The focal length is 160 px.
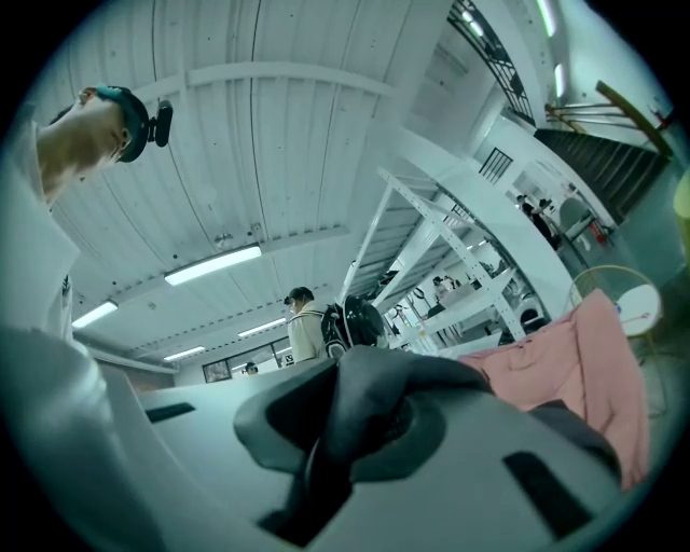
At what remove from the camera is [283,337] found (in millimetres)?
4940

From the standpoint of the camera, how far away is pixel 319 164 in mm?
1607

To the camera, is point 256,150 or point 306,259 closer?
point 256,150

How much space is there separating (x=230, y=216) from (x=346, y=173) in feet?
4.92

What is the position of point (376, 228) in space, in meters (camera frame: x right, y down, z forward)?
(0.252, -0.391, 1.266)

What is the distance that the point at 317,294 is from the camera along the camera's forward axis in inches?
157.87

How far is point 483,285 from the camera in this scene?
0.64 m

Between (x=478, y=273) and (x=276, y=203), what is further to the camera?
(x=276, y=203)

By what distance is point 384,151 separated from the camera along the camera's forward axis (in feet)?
4.82

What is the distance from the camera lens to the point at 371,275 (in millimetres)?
2019

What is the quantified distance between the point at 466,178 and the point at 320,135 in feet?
4.61

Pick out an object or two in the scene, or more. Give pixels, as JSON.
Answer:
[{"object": "fabric", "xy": [593, 372]}]

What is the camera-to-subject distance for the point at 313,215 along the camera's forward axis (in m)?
2.16

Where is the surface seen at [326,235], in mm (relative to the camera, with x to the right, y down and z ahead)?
(-300, -631, 2451)

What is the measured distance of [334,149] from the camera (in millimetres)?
1526

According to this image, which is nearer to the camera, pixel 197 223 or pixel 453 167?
pixel 453 167

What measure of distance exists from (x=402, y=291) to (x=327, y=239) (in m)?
1.38

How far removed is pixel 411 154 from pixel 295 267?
8.128ft
